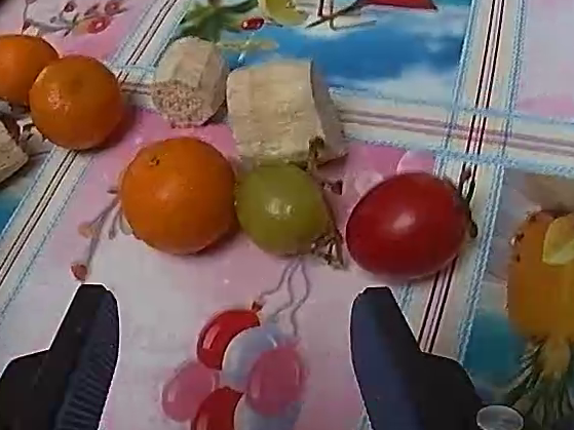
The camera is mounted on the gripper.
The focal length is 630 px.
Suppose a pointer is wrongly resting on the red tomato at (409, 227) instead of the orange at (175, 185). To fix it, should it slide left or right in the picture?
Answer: left
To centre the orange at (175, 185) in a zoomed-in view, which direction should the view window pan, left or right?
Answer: left
